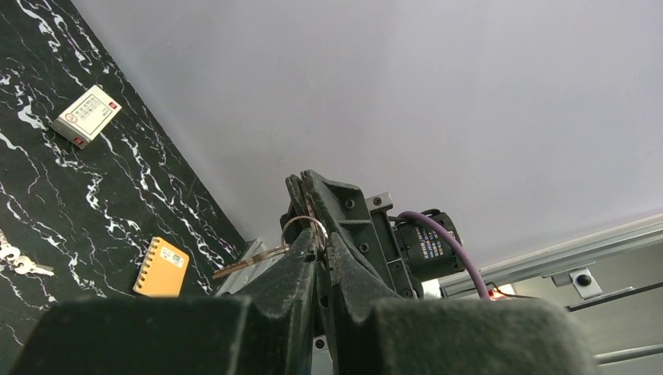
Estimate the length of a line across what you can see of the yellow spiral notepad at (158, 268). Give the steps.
Real span ≈ 7.6 cm
Edge pixels: (143, 263), (183, 278)
Span in the image = sqrt((183 - 143)^2 + (278 - 263)^2) = 43 px
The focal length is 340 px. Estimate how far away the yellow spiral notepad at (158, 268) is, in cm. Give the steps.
Distance from the camera = focal length * real span / span in the image = 340 * 7.6 / 43 = 60.1 cm
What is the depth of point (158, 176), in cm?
68.1
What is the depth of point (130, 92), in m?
0.708
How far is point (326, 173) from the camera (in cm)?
74.3
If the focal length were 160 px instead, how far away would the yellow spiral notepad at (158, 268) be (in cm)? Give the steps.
Distance from the camera = focal length * real span / span in the image = 160 * 7.6 / 43 = 28.3 cm
